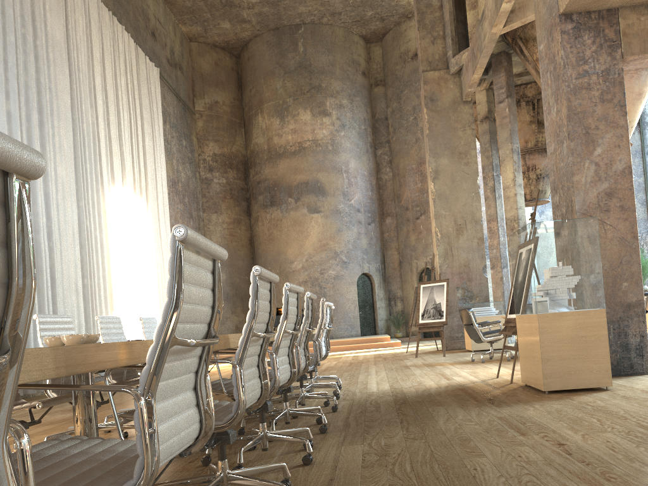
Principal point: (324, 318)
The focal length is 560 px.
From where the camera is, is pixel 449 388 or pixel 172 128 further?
pixel 172 128

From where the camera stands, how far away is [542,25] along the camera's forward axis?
639 centimetres

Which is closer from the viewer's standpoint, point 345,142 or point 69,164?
point 69,164

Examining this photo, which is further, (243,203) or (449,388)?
(243,203)

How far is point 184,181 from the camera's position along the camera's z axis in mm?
18343

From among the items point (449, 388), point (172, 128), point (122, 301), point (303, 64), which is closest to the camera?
point (449, 388)

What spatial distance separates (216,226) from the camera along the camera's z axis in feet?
66.8

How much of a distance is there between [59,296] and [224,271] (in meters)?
10.5

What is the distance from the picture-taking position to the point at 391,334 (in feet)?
69.8

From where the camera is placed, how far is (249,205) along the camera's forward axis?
21.6m

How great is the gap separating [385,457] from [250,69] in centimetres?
2039

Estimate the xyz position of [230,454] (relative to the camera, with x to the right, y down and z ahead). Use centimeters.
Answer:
(-59, 87, 353)

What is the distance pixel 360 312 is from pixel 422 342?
2.73m

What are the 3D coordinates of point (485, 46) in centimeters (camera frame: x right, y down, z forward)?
(299, -502, 1027)

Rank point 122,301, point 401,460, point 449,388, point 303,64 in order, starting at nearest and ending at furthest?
1. point 401,460
2. point 449,388
3. point 122,301
4. point 303,64

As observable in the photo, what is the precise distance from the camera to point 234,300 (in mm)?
20599

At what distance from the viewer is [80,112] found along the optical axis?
11.5m

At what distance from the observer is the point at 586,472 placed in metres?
2.54

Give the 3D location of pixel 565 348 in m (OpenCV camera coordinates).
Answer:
(2.15, 0.27, 4.95)

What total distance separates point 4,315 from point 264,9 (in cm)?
2079

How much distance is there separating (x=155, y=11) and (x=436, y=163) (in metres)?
10.4

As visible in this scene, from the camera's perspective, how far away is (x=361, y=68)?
2076cm

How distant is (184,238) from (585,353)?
454cm
